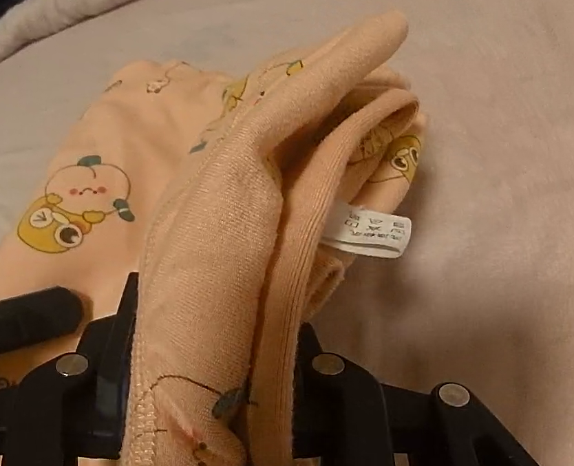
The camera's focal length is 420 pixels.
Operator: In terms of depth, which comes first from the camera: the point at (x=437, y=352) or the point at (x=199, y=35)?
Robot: point at (x=437, y=352)
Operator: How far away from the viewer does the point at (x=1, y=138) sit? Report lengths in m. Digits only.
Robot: 0.369
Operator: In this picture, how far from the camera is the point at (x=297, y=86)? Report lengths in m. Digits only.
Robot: 0.095
